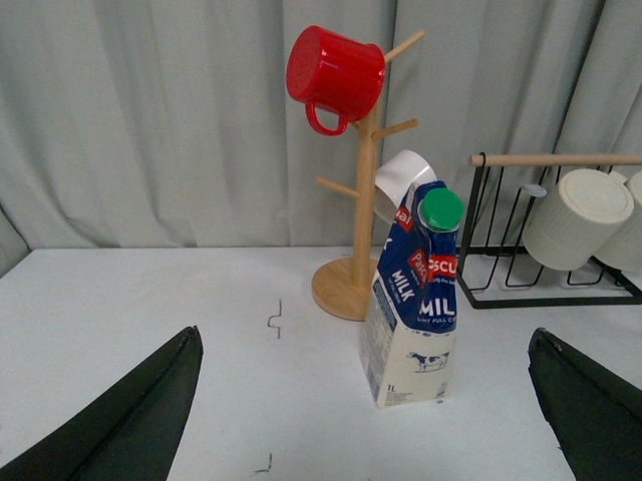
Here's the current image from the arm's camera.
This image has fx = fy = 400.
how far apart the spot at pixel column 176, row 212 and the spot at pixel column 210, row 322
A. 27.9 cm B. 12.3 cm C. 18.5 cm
C. 18.5 cm
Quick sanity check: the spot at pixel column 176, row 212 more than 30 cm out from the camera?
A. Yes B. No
A. Yes
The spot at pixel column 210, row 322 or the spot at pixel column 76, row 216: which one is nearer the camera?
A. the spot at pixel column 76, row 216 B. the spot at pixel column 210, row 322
B. the spot at pixel column 210, row 322
